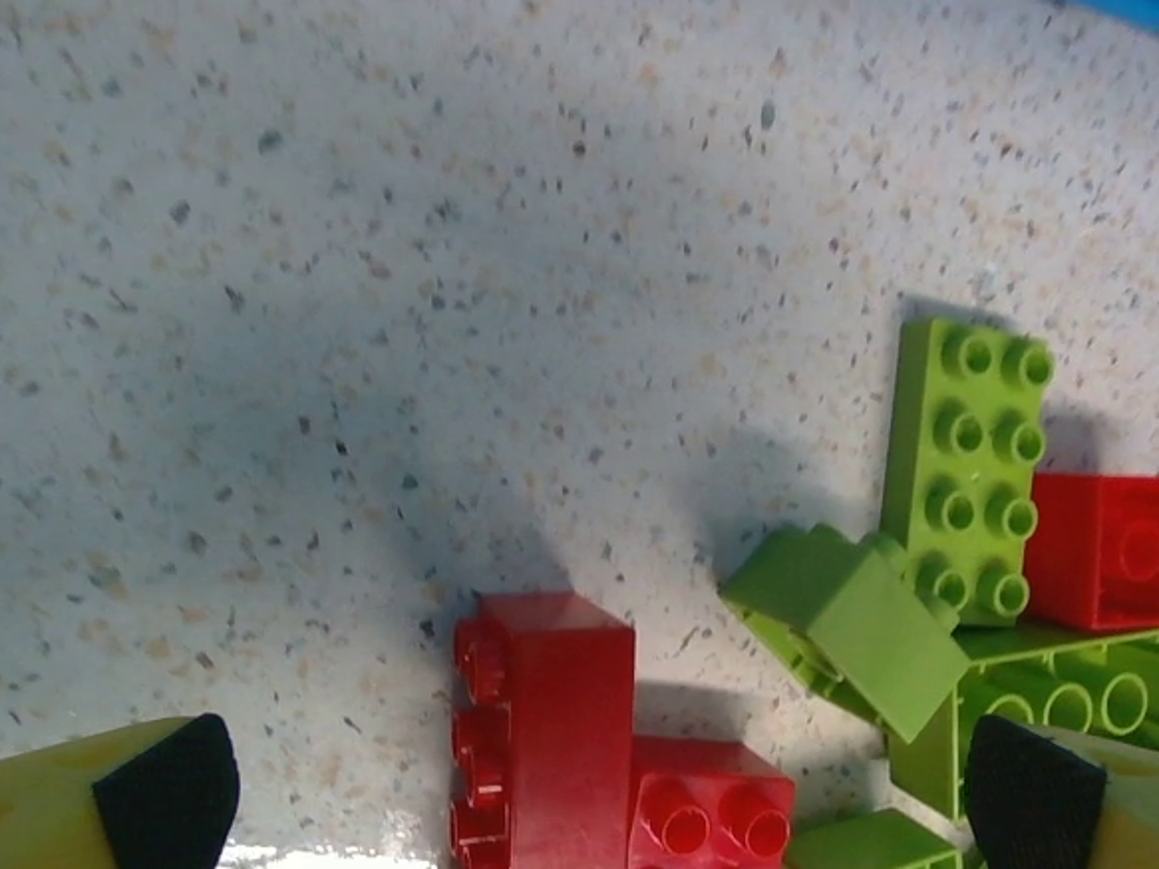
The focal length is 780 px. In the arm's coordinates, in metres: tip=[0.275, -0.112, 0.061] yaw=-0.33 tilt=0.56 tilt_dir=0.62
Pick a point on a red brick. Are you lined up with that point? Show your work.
Red brick: pixel (545, 768)
Where the gripper would land: (543, 698)
Offset right in the image ≈ 0.001 m
Offset up in the image ≈ -0.011 m
Image right, in the arm's axes = (cos(yaw), sin(yaw)) = (cos(-0.33), sin(-0.33)) = (0.946, -0.324)
Image up, in the arm's axes = (-sin(yaw), cos(yaw)) = (0.324, 0.946)
Move = offset right × image right + offset up × image up = 0.001 × (0.946, -0.324) + (-0.011) × (0.324, 0.946) = (-0.003, -0.011) m
Target = tip + move = (0.275, -0.112) + (-0.003, -0.011) = (0.272, -0.123) m
Distance to move = √((-0.003)² + (-0.011)²) = 0.011 m
Lined up (within 0.02 m)? 0.011 < 0.02, so yes
